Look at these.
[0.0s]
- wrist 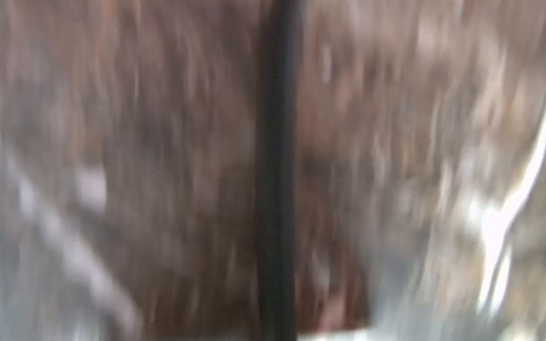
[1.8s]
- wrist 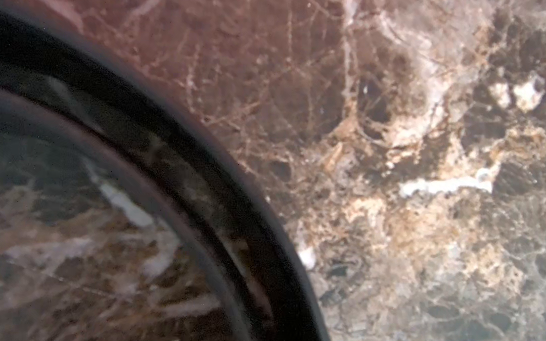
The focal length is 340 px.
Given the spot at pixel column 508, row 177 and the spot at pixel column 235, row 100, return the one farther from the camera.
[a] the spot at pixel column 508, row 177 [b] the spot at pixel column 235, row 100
a
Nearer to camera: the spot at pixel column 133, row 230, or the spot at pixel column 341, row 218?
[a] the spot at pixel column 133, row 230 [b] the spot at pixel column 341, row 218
a
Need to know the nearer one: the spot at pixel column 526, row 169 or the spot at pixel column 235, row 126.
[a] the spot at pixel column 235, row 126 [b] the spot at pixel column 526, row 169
a
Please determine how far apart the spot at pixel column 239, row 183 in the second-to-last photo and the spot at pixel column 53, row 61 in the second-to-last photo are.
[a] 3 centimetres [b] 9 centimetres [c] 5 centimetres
c
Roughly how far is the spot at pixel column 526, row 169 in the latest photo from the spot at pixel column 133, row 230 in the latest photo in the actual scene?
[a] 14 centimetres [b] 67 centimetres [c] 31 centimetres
a
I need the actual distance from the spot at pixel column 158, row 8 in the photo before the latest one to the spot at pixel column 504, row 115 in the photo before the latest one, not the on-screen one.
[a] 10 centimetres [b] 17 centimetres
a
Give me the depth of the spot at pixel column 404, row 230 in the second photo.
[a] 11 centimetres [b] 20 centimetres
a
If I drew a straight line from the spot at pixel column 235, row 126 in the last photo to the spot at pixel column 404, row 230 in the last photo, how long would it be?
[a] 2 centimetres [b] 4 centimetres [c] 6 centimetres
c
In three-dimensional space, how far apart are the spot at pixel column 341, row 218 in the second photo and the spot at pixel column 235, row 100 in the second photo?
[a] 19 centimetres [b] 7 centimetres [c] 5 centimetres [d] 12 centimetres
c
